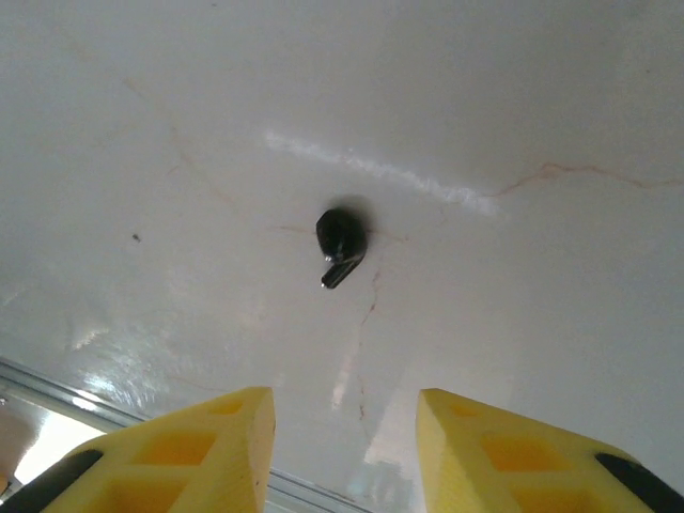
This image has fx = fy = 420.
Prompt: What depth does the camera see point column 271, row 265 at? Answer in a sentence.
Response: It's 15.5 centimetres away.

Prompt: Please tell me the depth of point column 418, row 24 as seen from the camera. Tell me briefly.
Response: 9.1 centimetres or so.

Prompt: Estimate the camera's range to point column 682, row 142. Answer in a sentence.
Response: That's 9.0 centimetres.

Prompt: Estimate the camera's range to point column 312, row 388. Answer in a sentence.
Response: Point column 312, row 388 sits about 20.4 centimetres away.

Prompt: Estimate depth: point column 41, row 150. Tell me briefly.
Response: 15.2 centimetres.

